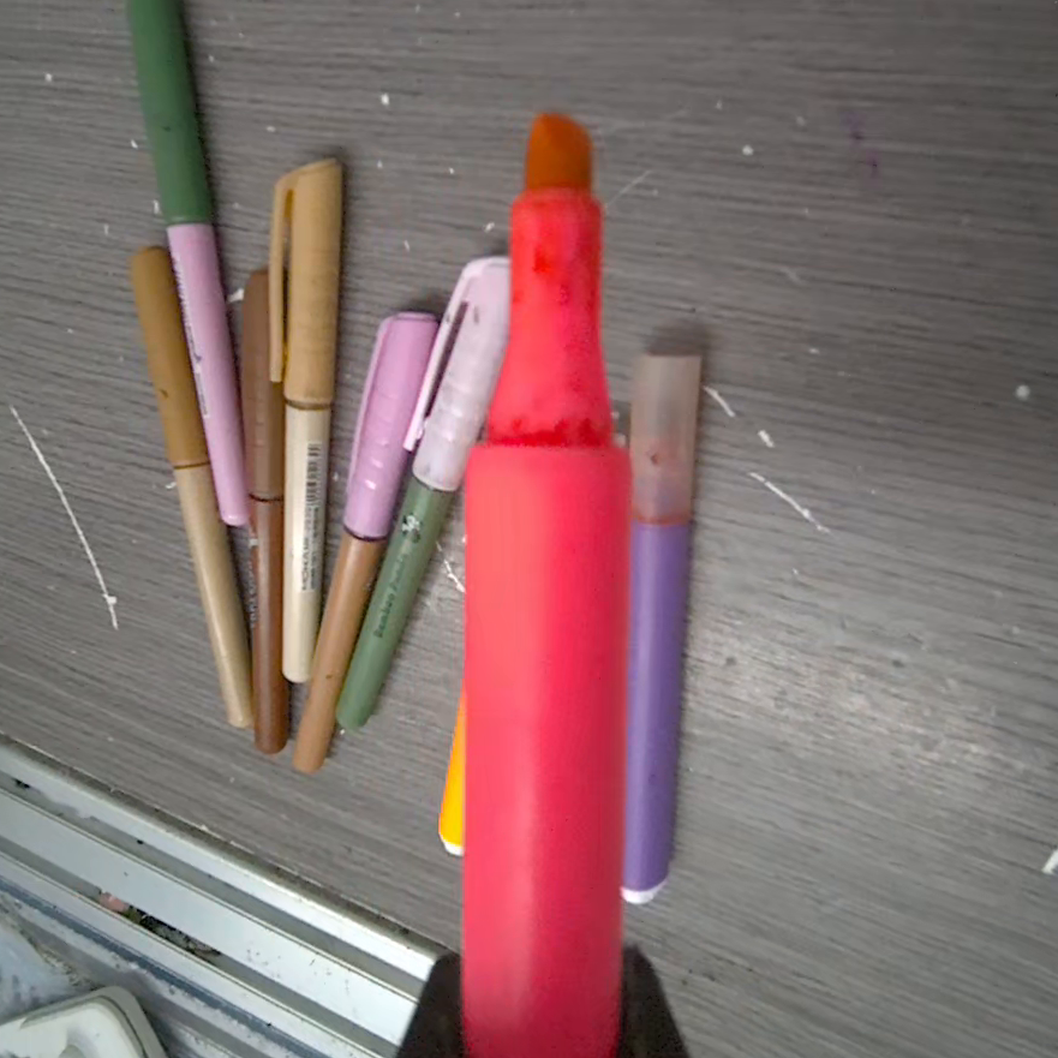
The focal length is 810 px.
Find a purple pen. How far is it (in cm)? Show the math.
Pixel: (665, 392)
Endpoints: (636, 902), (667, 356)
Size in pixels = sqrt((667 - 636)^2 + (902 - 356)^2) = 547 px
Physical size ≈ 13.0 cm
Distance = focal length * physical size / size in pixels = 810 * 13.0 / 547 = 19.3 cm
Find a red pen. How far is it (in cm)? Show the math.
Pixel: (545, 637)
Endpoints: (466, 679), (625, 681)
Size in pixels = sqrt((625 - 466)^2 + (681 - 679)^2) = 159 px
Physical size ≈ 1.4 cm
Distance = focal length * physical size / size in pixels = 810 * 1.4 / 159 = 7.1 cm
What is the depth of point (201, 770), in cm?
28.1
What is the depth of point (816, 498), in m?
0.185
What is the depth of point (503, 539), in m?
0.068
